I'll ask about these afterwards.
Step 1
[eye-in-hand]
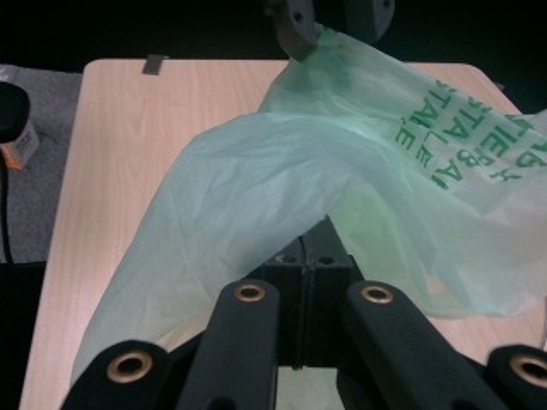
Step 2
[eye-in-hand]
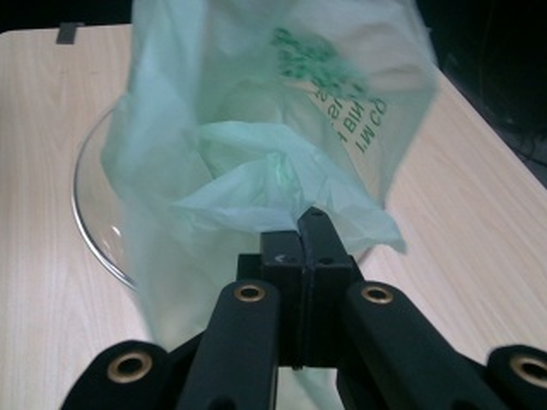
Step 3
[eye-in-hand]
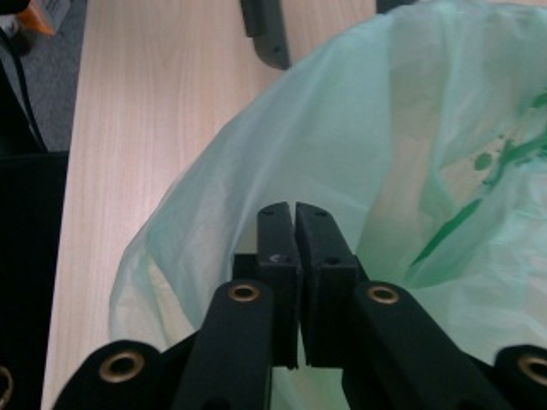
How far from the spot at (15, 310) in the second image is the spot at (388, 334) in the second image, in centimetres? 31.6
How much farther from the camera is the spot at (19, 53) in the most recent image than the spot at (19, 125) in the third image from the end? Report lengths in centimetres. 62.5
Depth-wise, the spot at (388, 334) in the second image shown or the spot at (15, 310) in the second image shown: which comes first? spot at (388, 334) in the second image shown
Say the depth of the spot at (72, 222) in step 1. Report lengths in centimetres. 32.2
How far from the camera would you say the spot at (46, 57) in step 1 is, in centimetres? 108.4
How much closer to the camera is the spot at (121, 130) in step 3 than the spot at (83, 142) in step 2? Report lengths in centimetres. 10.9
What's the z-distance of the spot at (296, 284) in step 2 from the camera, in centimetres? 8.2
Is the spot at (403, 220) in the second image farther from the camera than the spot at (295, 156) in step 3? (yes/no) Yes
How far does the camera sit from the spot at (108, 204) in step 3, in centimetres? 25.2
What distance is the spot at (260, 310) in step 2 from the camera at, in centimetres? 6.8
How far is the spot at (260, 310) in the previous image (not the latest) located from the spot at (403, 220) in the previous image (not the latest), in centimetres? 36.1
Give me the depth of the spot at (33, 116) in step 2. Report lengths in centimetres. 38.7
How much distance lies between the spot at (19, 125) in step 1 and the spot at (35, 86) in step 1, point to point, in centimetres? 124.3
